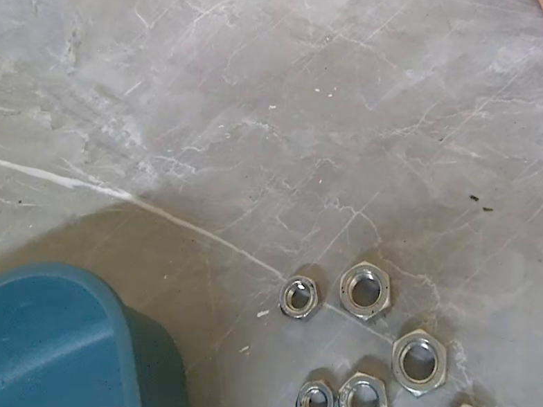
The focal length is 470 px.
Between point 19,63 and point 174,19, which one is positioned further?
point 19,63

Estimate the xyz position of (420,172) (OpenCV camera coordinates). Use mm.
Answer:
(82, -16, 243)

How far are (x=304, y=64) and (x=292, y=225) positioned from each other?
10.1 cm

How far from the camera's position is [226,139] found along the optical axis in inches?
11.40

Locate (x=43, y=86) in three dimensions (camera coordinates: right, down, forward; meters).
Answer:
(-0.154, -0.078, 0.353)

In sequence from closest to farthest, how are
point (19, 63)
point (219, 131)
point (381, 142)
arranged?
1. point (381, 142)
2. point (219, 131)
3. point (19, 63)

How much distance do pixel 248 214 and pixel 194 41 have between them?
13.1 centimetres

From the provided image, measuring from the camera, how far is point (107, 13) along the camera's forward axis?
0.362m

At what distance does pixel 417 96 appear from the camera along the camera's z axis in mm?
259

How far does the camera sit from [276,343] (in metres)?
0.236

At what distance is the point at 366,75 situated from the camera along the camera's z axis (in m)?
0.275

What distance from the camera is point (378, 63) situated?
27.5 centimetres

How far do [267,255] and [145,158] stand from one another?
10.3 centimetres

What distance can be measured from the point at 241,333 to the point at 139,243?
0.081 m

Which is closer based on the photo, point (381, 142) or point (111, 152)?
point (381, 142)

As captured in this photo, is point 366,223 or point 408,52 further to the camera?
point 408,52

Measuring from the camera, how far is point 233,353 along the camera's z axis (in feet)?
0.794

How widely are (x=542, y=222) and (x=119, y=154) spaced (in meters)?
0.249

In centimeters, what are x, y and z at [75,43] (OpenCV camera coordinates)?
(-13.8, -11.0, 36.1)

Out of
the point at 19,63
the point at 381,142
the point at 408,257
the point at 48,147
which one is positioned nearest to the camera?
the point at 408,257

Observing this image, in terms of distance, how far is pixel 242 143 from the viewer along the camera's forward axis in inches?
11.22

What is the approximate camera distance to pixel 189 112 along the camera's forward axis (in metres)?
0.306

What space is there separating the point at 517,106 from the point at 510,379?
0.132 metres
